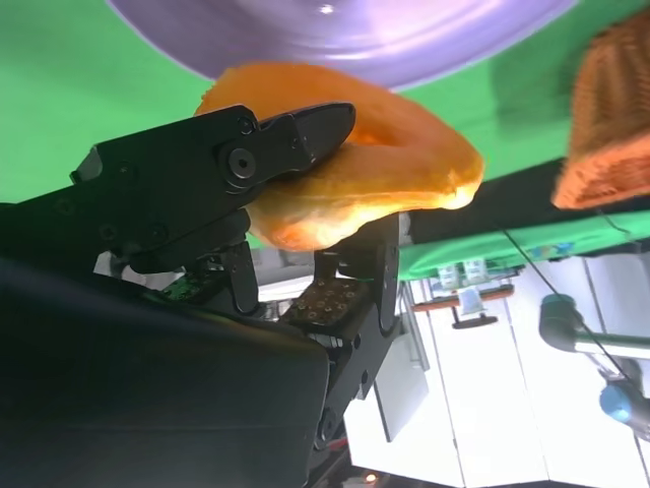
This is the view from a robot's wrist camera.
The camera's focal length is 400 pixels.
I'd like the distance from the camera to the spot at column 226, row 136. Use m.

0.078 m

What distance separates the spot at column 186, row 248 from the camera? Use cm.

7.5 cm

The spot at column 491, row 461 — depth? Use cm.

180.6 cm

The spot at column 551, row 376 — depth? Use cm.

173.5 cm

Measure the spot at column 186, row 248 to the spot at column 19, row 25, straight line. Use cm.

13.7 cm

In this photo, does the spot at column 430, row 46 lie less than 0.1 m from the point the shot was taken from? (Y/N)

N

